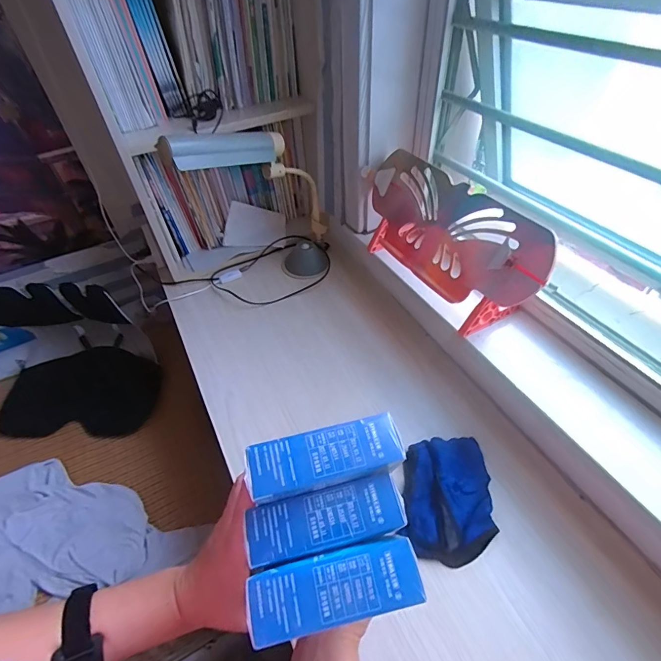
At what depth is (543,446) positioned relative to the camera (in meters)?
0.703

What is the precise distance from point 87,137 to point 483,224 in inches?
45.57

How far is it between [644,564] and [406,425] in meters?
0.405

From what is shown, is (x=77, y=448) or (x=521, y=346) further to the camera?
(x=77, y=448)

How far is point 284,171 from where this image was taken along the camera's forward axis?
0.872m

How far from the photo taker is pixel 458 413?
793 mm

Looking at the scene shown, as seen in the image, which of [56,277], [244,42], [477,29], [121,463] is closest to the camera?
[477,29]

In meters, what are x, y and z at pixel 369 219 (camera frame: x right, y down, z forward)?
(0.096, -0.270, 0.943)

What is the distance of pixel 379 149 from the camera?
84.2 cm

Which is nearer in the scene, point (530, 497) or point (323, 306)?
point (530, 497)

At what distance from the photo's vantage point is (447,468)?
663 mm

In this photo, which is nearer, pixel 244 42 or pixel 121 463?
pixel 244 42

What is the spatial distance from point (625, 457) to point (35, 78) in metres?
1.456

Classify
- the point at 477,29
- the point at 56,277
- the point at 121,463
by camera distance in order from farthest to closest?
the point at 56,277
the point at 121,463
the point at 477,29

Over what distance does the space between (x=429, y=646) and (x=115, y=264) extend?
1.271 m

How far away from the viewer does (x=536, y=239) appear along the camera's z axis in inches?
24.29

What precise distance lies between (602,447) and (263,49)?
40.83 inches

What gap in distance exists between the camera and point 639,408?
0.640m

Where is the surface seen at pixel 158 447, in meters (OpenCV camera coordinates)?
(-0.466, 0.316, 1.064)

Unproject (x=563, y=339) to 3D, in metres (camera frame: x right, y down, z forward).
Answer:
(0.420, 0.016, 0.714)

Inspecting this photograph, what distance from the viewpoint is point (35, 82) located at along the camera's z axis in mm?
937

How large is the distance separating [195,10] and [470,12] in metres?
0.561

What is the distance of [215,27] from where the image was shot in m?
0.819
